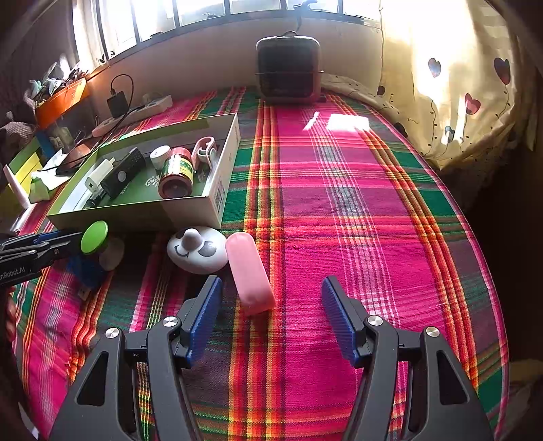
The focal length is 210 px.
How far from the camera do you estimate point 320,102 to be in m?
0.339

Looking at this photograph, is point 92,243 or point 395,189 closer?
point 92,243

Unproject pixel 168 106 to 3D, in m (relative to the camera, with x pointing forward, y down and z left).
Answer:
(0.414, -0.305, 0.255)

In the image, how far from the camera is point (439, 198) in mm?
165

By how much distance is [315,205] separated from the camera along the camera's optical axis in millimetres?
168

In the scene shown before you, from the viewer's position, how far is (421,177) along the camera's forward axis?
0.187 metres

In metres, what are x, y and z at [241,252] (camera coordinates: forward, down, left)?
(0.118, 0.014, 0.016)

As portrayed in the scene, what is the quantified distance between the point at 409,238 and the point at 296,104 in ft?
1.003

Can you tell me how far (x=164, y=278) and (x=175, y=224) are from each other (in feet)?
0.142

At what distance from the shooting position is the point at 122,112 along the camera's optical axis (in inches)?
15.55

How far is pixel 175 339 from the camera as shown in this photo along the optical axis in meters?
0.068

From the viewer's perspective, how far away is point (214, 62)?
40.5 centimetres

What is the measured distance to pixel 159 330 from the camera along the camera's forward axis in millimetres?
68

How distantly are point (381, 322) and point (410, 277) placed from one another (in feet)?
0.235

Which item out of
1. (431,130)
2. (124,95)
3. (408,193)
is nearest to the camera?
(408,193)

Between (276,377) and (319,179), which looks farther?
(319,179)

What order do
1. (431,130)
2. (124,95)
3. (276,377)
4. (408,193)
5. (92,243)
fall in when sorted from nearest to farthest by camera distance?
(276,377) < (92,243) < (408,193) < (431,130) < (124,95)

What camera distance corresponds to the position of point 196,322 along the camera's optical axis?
77 millimetres

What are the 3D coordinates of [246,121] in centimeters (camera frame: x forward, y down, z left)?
(28.6, -16.0, 3.6)

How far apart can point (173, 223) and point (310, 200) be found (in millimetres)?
113

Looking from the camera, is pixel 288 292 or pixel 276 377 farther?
pixel 288 292

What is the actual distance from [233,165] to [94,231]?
0.499 ft
